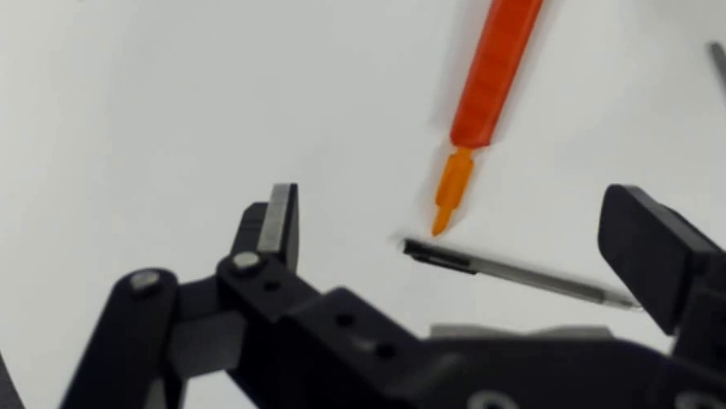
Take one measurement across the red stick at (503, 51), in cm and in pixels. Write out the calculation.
Actual size ≈ 2.2 cm
Edges: (478, 43), (521, 58)
Size in the image = √((521 - 478)² + (58 - 43)²) = 46 px
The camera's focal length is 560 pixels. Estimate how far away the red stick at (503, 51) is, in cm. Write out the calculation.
Depth = focal length · actual size / size in the image = 560 · 2.2 / 46 = 26.8 cm
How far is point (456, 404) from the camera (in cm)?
7.1
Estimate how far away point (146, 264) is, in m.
0.365
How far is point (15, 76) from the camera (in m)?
0.322
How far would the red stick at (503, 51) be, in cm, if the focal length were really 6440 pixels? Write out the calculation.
Depth = focal length · actual size / size in the image = 6440 · 2.2 / 46 = 308.0 cm
